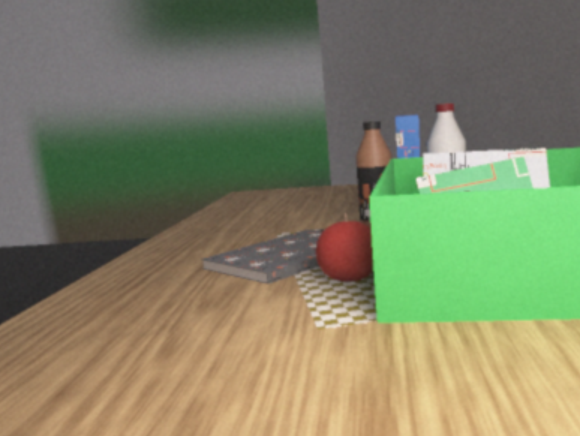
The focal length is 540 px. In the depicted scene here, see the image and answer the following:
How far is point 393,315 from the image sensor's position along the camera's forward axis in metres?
0.50

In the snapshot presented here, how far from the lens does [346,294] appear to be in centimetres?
59.7

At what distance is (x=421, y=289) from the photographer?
48.8 centimetres

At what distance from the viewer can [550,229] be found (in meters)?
0.45

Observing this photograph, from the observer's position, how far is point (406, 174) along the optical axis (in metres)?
0.86

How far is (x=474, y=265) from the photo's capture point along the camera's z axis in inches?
18.64

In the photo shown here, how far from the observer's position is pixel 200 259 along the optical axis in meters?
0.82

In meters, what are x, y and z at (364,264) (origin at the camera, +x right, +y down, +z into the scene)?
(0.085, 0.053, 0.610)

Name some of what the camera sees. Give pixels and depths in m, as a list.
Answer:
- book (269,258): 0.733 m

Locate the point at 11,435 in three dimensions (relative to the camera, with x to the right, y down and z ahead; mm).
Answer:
(-186, 147, 382)

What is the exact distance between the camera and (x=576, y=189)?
0.44m
